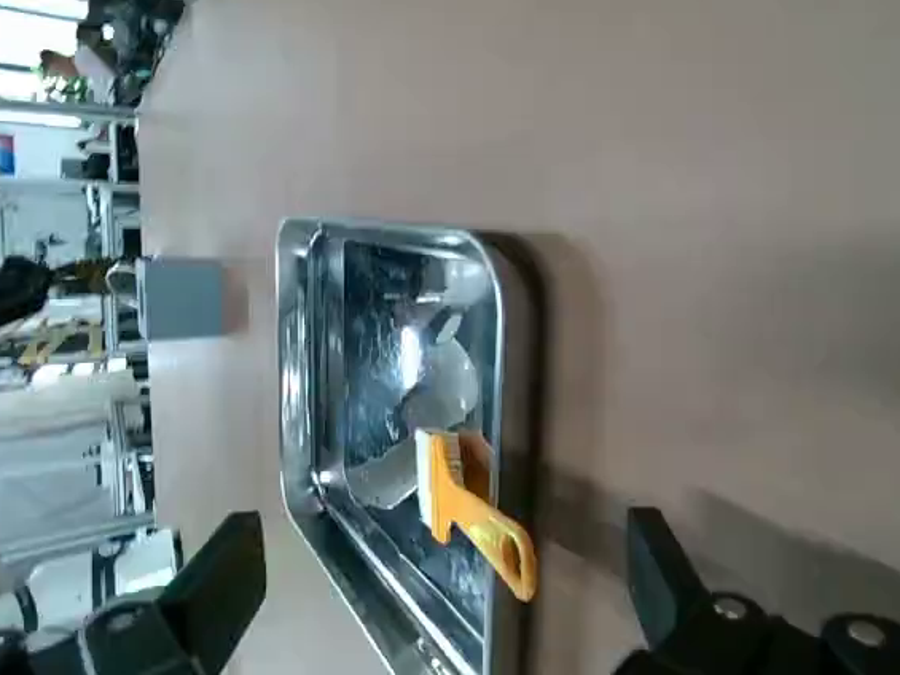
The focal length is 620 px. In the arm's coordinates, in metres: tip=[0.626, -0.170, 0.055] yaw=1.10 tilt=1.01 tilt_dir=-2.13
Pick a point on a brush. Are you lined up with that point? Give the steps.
Brush: at (469, 516)
Going straight down, the gripper lands at: (616, 470)
Offset right in the image ≈ -0.046 m
Offset up in the image ≈ -0.024 m
Image right, in the arm's axes = (cos(yaw), sin(yaw)) = (cos(1.10), sin(1.10)) = (0.454, 0.891)
Image up, in the arm's axes = (-sin(yaw), cos(yaw)) = (-0.891, 0.454)
Move = offset right × image right + offset up × image up = -0.046 × (0.454, 0.891) + (-0.024) × (-0.891, 0.454) = (0.001, -0.052) m
Target = tip + move = (0.626, -0.170) + (0.001, -0.052) = (0.627, -0.222) m
Length of the move = √(0.001² + (-0.052)²) = 0.052 m
Lined up (within 0.02 m)? 0.052 ≥ 0.02, so no
